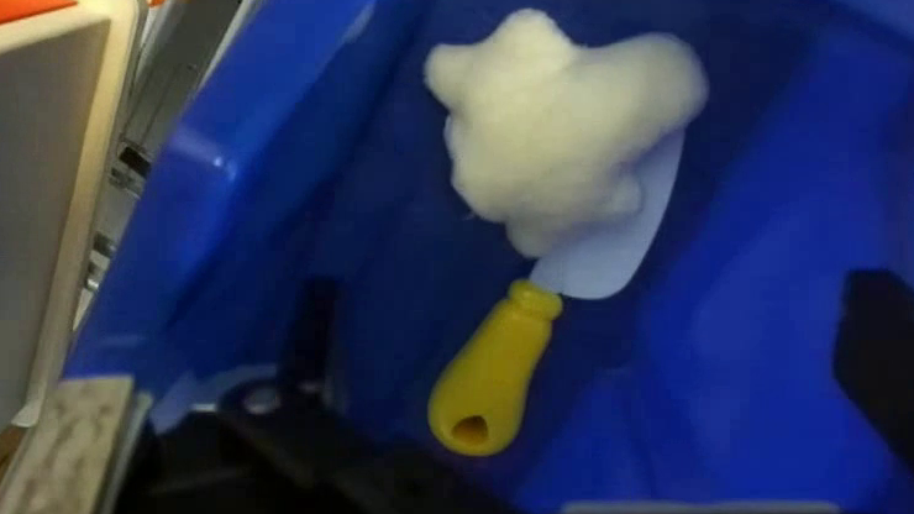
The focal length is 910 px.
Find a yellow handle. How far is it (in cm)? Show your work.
Location: (479, 392)
Opposite edges: (460, 452), (522, 280)
Span in the image = sqrt((522 - 460)^2 + (452 - 280)^2) = 183 px
Actual span ≈ 5.1 cm
Depth = focal length * actual span / span in the image = 910 * 5.1 / 183 = 25.4 cm
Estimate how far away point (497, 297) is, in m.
0.258
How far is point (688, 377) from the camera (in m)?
0.239
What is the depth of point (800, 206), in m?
0.223
